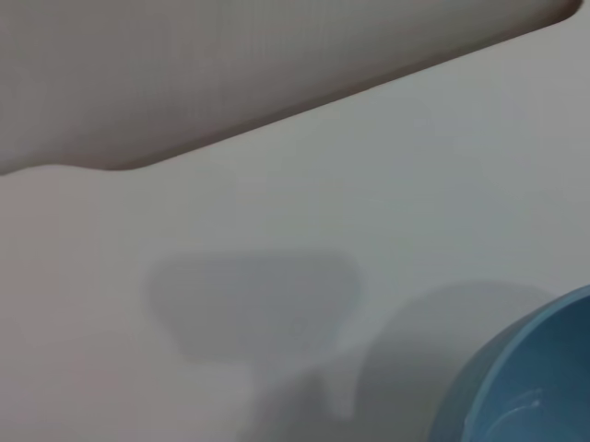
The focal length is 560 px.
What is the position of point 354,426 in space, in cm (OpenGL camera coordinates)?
(2.8, -8.8, -24.5)

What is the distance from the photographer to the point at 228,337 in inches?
10.31

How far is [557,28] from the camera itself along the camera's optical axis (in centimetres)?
37.7

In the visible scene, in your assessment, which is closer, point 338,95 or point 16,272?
point 16,272

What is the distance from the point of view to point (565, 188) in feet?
1.02

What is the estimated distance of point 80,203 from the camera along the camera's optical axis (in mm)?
296

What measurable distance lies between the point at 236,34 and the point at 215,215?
0.331 feet

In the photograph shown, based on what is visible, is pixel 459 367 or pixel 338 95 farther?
pixel 338 95

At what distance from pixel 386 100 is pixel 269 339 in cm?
16.4

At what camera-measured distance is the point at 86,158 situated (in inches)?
13.16

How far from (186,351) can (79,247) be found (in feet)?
0.26

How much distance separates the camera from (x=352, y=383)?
0.25 metres

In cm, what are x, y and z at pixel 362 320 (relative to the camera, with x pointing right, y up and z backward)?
(3.5, -4.7, -26.9)

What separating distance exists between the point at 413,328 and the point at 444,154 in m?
0.11

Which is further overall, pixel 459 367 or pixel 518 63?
pixel 518 63

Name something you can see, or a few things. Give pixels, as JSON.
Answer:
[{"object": "bowl", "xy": [525, 369]}]

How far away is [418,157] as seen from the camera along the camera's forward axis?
1.045 ft

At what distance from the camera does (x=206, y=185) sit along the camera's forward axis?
30.3 cm
